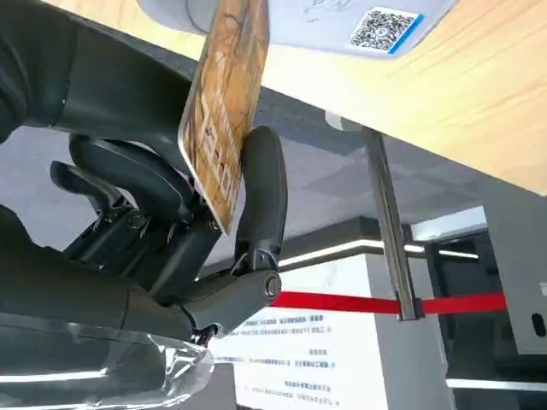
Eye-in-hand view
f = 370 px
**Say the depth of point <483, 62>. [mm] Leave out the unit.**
243

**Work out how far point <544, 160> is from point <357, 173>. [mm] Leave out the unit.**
1979

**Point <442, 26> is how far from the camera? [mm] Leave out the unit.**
210

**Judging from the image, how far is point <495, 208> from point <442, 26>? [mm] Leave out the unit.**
912

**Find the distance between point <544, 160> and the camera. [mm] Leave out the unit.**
402

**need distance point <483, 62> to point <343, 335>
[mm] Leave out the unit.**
3234

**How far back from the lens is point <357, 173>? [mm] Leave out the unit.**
2361

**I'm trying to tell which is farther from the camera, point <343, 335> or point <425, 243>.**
point <425, 243>

